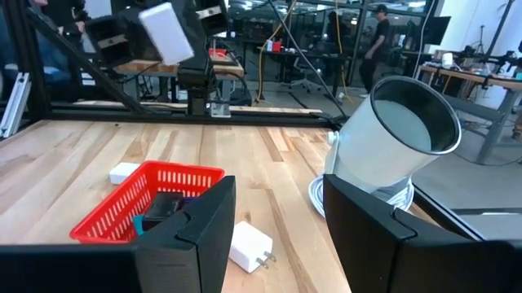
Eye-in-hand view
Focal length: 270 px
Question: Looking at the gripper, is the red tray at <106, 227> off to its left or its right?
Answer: left

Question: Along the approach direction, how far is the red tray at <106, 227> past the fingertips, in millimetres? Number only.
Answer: 135

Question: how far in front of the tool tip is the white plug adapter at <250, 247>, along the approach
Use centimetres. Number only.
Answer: 12.8

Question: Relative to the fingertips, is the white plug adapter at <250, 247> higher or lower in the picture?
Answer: lower

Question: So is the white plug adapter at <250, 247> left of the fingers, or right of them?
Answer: left

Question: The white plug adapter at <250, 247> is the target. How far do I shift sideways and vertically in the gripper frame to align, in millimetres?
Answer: left by 20, down by 146

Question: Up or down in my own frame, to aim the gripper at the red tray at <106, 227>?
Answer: down

